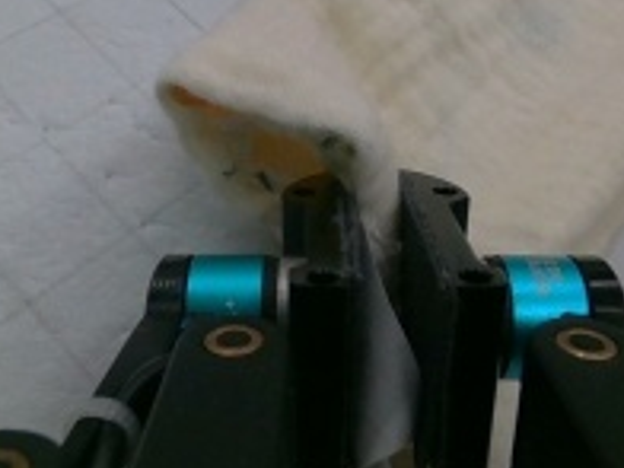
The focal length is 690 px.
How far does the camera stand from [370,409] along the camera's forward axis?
0.08m

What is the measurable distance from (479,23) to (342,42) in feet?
0.14

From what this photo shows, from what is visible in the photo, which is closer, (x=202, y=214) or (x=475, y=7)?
(x=202, y=214)

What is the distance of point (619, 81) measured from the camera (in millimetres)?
139

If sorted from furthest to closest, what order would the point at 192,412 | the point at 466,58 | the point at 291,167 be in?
the point at 466,58
the point at 291,167
the point at 192,412

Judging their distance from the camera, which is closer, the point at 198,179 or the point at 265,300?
the point at 265,300

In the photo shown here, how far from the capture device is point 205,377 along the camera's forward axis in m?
0.07

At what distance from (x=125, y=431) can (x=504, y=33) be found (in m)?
0.11

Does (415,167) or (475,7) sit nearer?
(415,167)

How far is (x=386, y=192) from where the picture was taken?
94 mm

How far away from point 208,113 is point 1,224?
0.04 metres

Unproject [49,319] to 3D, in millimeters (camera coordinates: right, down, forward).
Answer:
(-41, 13, 107)

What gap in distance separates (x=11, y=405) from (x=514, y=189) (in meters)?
0.09

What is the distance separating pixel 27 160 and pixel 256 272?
2.41 inches

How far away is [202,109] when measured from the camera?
3.78 inches

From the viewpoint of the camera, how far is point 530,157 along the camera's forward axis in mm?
131

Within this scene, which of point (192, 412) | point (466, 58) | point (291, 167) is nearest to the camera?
point (192, 412)

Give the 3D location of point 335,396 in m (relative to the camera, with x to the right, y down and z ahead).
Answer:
(0.003, 0.018, 0.078)

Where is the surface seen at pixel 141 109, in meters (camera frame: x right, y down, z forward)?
(-0.032, -0.023, 0.128)

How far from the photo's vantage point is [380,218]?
9.4cm

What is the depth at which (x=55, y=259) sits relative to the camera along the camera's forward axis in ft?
0.37

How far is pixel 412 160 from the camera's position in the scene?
113 millimetres

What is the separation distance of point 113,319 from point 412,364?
0.05 m
